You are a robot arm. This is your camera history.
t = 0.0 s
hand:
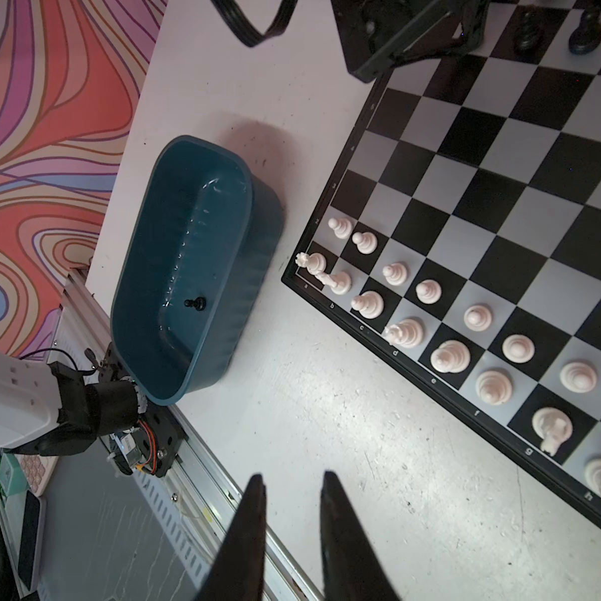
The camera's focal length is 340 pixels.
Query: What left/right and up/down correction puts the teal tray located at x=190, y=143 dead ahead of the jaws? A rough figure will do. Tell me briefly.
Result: Adjust 10 cm to the left and 7 cm up.
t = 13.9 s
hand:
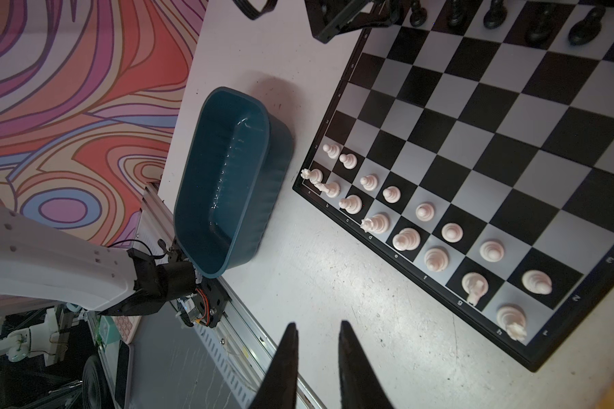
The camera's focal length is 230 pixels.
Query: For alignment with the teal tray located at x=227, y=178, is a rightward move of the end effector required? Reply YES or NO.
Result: NO
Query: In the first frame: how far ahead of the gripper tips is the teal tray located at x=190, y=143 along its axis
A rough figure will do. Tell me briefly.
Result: That'd be 31 cm.
